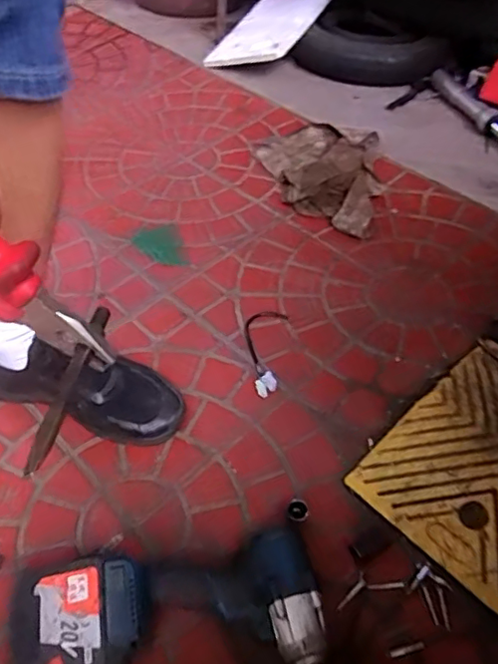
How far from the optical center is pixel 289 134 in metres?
1.105

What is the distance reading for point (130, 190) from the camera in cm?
100.5

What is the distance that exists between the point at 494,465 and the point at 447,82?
0.897 m

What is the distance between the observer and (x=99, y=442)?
26.96 inches

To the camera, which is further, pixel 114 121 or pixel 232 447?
pixel 114 121

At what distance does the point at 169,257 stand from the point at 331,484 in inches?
17.04

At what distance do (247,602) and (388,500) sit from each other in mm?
191

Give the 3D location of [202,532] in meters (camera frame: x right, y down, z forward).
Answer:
(-0.052, 0.226, 0.630)

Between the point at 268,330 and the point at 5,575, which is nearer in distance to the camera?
the point at 5,575

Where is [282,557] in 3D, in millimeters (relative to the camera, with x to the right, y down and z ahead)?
(32, 214, 533)

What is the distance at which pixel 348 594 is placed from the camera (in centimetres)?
56.9

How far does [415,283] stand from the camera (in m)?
0.849

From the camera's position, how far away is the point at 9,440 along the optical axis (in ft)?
2.261

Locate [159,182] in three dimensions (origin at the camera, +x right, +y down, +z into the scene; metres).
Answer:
(-0.160, -0.265, 1.030)

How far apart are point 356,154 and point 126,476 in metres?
0.686

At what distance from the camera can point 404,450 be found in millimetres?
642

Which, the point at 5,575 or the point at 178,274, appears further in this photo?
the point at 178,274

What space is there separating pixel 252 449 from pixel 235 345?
15.6 cm

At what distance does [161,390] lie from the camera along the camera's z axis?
68.6 cm

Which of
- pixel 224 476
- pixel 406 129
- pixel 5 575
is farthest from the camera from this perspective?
pixel 406 129

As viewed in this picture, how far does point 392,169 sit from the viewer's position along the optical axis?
1.005 meters

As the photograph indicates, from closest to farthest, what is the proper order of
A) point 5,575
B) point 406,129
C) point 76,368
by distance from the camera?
point 76,368, point 5,575, point 406,129

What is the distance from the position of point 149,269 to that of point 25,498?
1.257 feet
